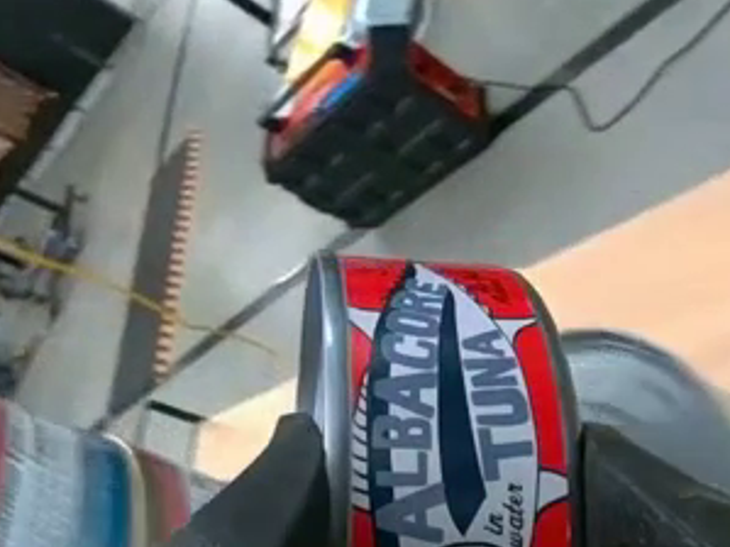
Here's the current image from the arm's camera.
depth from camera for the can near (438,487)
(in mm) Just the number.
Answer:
91
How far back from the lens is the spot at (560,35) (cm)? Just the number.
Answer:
202.2
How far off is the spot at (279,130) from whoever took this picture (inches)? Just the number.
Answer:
84.7
